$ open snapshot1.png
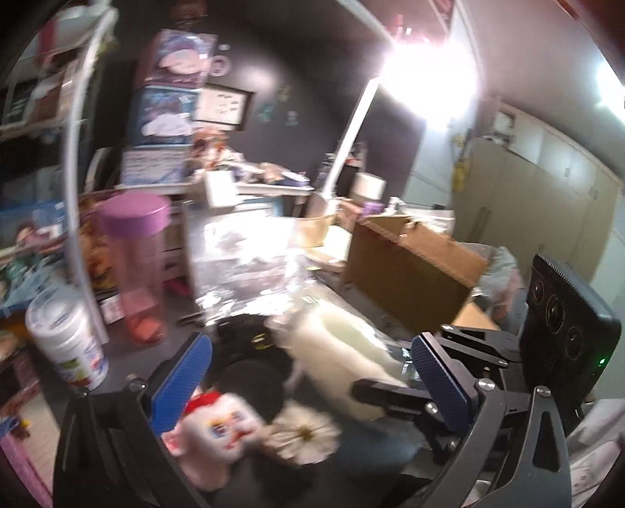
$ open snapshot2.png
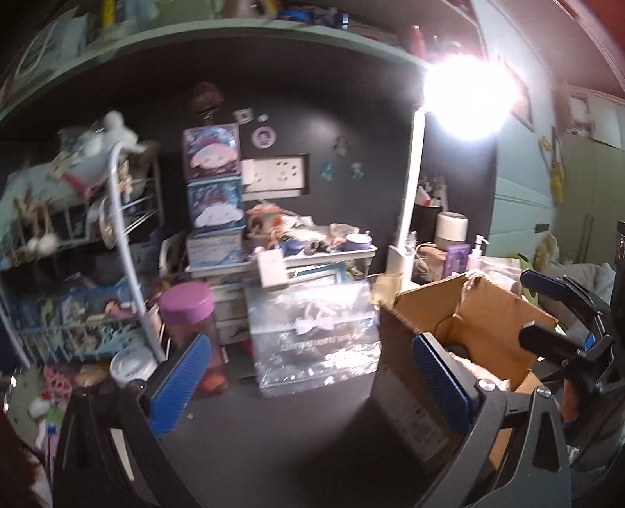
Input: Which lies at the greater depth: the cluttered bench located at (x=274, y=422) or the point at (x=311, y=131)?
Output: point at (x=311, y=131)
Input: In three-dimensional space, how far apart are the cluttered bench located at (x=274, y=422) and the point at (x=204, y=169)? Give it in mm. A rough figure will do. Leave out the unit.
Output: 380
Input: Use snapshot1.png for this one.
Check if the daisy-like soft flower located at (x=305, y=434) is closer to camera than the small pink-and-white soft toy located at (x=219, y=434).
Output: Nope.
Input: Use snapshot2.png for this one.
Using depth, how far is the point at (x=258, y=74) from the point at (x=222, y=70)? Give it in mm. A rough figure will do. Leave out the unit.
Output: 76
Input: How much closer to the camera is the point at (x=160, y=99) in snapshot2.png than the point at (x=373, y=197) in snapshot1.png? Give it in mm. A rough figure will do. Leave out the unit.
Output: 329
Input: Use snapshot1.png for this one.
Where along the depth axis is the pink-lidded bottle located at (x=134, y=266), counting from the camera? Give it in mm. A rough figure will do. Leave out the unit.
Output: 178
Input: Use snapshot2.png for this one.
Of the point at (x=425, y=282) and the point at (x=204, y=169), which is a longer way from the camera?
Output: point at (x=425, y=282)
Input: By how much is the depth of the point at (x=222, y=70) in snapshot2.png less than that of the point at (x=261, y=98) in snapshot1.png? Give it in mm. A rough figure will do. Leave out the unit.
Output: 140
